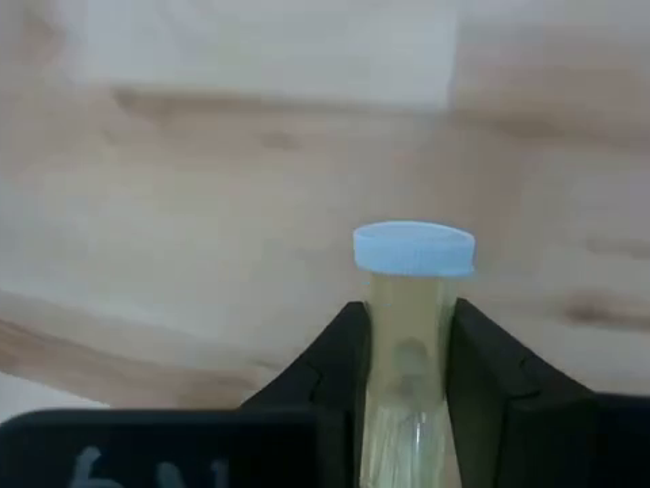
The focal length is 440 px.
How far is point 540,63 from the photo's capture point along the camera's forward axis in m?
0.109

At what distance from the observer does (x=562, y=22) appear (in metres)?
0.106

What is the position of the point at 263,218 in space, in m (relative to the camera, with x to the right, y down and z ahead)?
(-0.020, -0.008, 0.146)

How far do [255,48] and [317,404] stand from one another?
110mm

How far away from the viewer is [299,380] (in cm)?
6.7

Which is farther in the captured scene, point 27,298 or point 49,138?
point 27,298

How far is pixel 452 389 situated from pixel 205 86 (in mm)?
117

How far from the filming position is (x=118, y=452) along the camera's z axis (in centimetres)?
3.8

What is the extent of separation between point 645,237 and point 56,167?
0.639 ft

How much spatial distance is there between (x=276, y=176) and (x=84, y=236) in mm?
85

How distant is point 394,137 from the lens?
126 mm

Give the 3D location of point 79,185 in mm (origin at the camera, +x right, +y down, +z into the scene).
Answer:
(-90, -22, 167)

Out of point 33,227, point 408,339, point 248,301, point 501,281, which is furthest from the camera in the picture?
point 33,227

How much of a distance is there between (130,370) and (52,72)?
11.5cm

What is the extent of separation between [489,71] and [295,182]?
6.4cm

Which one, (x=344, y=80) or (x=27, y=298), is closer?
(x=344, y=80)

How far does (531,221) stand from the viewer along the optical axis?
0.119 metres

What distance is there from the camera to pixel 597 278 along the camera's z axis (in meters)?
0.117

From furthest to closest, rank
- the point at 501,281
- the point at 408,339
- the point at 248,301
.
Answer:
1. the point at 248,301
2. the point at 501,281
3. the point at 408,339

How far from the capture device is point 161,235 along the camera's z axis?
0.527ft

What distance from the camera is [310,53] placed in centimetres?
12.8

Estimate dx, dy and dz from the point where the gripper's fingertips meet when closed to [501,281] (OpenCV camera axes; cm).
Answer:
(3.5, -0.8, 1.8)

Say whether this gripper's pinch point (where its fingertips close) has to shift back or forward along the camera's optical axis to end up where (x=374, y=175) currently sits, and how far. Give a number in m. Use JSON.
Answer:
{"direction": "forward", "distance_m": 0.022}

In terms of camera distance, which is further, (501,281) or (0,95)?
(0,95)

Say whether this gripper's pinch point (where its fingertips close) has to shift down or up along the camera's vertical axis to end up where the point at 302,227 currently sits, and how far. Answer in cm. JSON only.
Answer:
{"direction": "up", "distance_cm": 2.4}

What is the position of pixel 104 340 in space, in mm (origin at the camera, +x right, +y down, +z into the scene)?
(-89, 39, 184)

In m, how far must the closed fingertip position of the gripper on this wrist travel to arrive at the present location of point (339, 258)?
0.038
